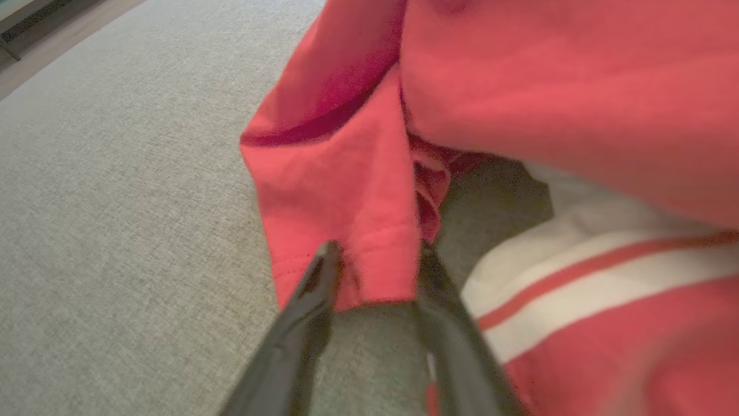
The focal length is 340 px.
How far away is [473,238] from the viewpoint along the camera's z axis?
10.4cm

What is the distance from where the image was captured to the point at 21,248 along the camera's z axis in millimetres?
170

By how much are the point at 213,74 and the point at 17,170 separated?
0.472ft

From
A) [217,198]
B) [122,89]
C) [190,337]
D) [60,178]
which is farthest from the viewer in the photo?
[122,89]

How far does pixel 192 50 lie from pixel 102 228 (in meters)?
0.156

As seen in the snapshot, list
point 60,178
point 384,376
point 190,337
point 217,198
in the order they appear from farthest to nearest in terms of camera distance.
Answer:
1. point 60,178
2. point 217,198
3. point 190,337
4. point 384,376

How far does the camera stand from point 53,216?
17.5 centimetres

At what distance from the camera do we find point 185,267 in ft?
0.434

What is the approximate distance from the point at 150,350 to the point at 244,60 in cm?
17.7

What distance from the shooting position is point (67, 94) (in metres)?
0.270

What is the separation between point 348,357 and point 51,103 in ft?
1.073

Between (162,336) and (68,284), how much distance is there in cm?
6.5

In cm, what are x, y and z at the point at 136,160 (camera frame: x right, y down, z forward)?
(-12.4, -2.5, 18.2)

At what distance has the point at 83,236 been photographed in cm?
15.9

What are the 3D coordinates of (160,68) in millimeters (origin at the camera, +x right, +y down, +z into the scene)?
(-148, -99, 244)

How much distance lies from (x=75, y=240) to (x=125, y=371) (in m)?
0.081

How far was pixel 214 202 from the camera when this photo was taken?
0.148 meters

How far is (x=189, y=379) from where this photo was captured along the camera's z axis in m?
0.108

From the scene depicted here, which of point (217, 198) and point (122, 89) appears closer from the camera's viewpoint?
point (217, 198)

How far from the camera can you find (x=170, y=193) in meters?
0.159

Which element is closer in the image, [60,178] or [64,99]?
[60,178]

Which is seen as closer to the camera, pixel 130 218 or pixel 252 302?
pixel 252 302

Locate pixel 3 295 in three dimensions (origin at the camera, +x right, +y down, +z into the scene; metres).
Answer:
(-0.175, 0.041, 0.155)
